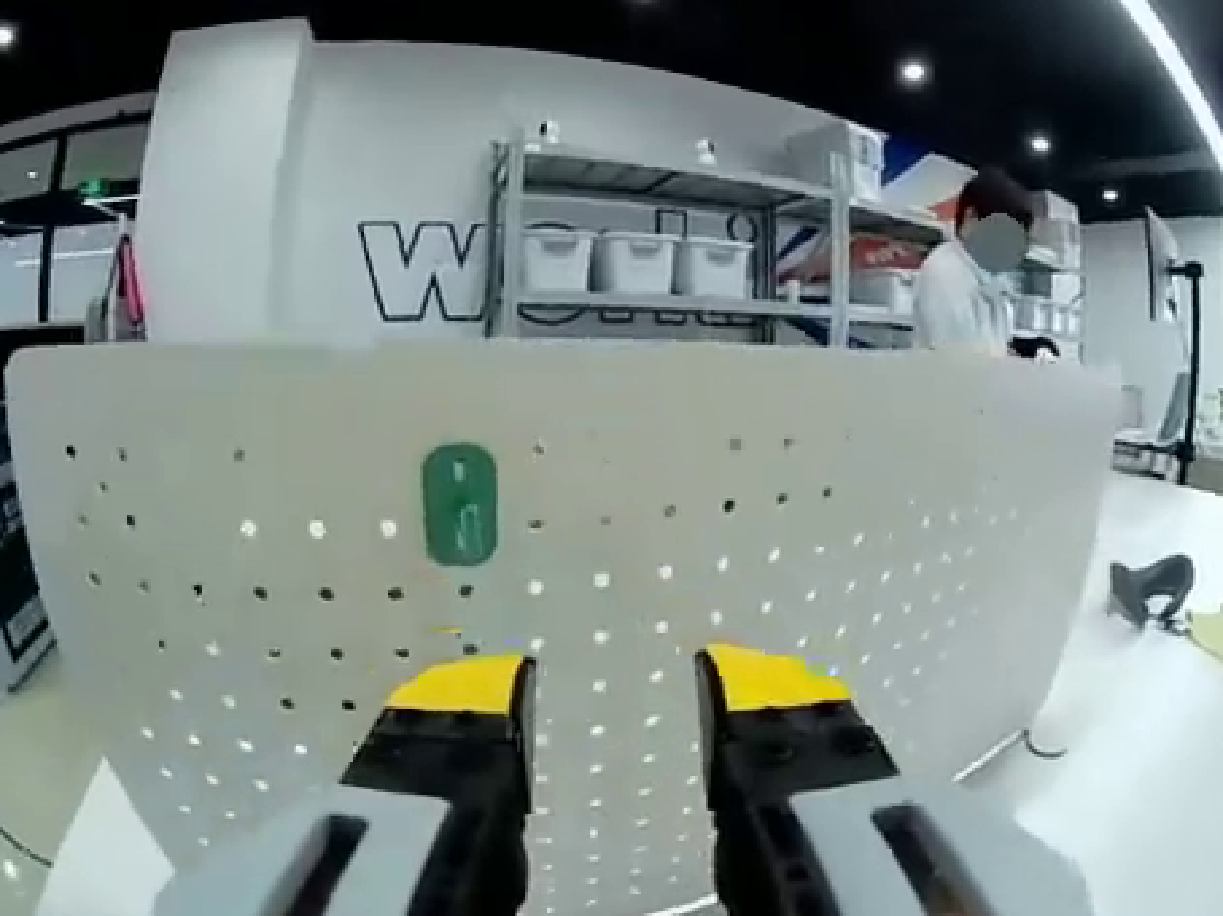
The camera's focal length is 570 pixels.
### How far should the jaws open to grab the green hook plate, in meters?
0.026m.

### What is the distance between the green hook plate @ (459, 502) and the white pegboard @ (618, 591), measured point to point, in meters?
0.072m.

